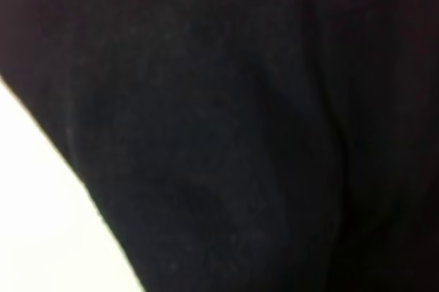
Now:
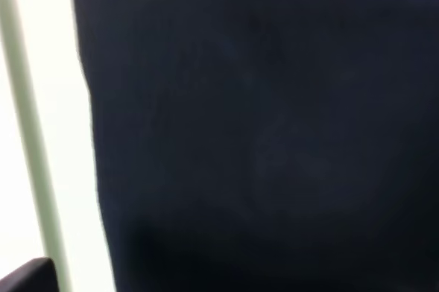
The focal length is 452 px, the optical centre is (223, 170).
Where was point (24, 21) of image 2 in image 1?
out of view
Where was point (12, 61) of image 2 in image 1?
out of view
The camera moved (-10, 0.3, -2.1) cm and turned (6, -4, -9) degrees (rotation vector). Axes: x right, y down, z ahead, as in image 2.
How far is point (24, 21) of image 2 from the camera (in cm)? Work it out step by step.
Same point in image 1: out of view, so can't triangulate
Depth by eye ≈ 24.3 cm
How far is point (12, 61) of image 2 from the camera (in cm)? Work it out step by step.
Same point in image 1: out of view, so can't triangulate
Depth by eye ≈ 24.8 cm
